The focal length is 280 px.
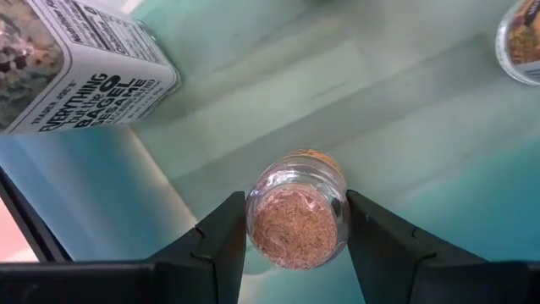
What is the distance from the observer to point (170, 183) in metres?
0.166

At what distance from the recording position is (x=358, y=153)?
0.142 meters

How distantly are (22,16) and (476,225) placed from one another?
19.7 cm

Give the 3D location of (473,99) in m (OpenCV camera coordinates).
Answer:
(0.096, -0.025, 0.127)

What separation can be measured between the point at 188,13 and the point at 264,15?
4.1 centimetres

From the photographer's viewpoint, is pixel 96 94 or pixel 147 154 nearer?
pixel 96 94

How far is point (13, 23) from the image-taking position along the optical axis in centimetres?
7.3

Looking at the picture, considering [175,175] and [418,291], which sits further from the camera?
[175,175]

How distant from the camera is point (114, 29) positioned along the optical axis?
0.111 m

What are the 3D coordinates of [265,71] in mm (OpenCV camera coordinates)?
(-2, -42, 144)

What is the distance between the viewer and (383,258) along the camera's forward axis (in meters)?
0.074

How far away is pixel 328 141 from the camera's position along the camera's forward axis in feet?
0.471

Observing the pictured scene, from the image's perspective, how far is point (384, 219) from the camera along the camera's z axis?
79mm

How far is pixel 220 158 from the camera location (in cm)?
15.7

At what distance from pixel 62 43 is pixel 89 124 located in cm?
4.8

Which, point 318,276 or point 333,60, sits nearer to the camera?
point 333,60

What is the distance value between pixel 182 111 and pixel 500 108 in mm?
160
